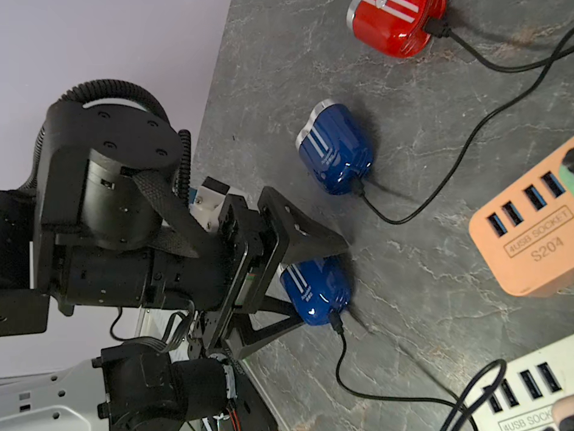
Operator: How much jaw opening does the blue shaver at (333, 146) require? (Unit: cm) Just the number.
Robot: 5.0
